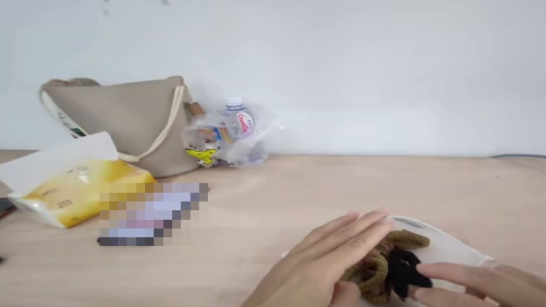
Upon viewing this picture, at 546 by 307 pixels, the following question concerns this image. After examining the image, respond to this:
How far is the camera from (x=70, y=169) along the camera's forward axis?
20.01 inches

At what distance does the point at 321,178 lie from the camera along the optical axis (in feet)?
1.552

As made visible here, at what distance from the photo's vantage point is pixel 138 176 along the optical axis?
53.3 centimetres

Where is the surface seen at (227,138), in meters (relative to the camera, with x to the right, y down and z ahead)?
(-0.082, -0.038, 0.584)

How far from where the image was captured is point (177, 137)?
1.841 ft

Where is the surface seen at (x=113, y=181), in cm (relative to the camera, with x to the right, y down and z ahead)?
(-24.1, 6.2, 49.7)

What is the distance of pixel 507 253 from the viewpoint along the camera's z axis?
25.1 centimetres

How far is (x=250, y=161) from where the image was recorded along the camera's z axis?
1.961ft

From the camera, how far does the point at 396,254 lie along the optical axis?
200 millimetres

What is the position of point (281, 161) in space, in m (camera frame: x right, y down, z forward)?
(0.022, 0.023, 0.605)

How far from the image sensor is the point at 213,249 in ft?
1.148

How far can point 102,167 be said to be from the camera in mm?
519

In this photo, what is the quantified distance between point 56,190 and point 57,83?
26.3 cm

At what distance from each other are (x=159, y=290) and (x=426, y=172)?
17.19 inches
